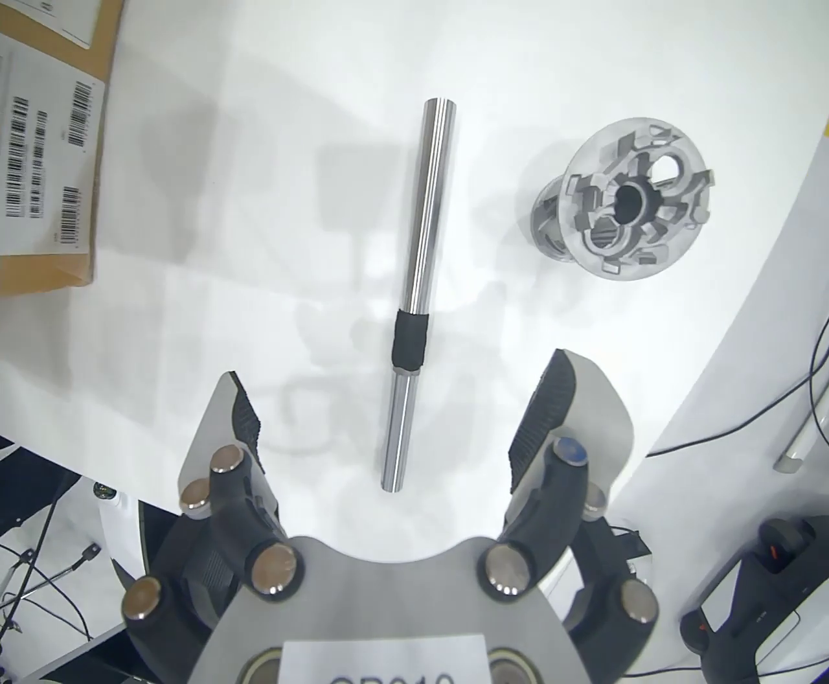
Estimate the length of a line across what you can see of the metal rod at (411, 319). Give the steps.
True span: about 23.0 cm
Endpoints: (390, 492), (440, 98)
Apparent span = sqrt((440 - 390)^2 + (492 - 98)^2) = 397 px
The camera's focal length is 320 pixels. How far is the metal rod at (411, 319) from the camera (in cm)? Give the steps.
Distance = focal length * true span / apparent span = 320 * 23.0 / 397 = 18.5 cm
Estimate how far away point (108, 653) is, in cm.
38.8
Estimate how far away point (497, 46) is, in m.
0.150
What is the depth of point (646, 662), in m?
1.017
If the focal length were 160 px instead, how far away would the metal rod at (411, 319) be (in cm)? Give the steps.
Distance = focal length * true span / apparent span = 160 * 23.0 / 397 = 9.3 cm
